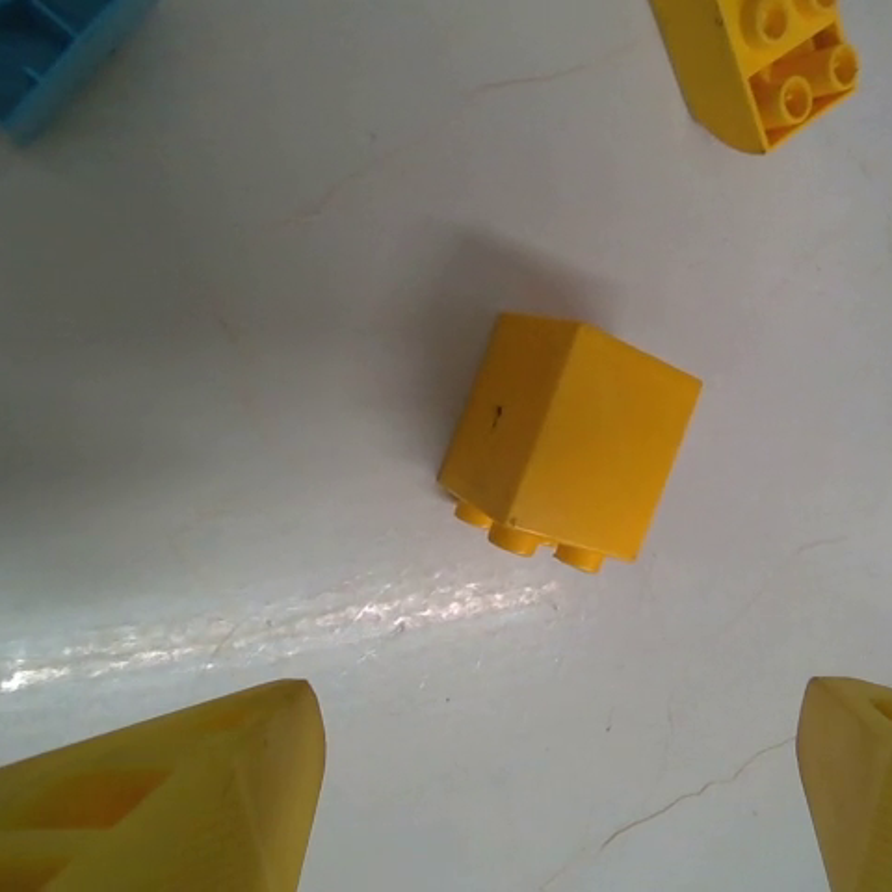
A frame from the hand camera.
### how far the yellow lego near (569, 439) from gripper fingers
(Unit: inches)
~2.0 inches.

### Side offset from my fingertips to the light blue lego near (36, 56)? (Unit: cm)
Left by 6.6 centimeters.

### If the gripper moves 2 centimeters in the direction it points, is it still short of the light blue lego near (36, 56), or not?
Yes.

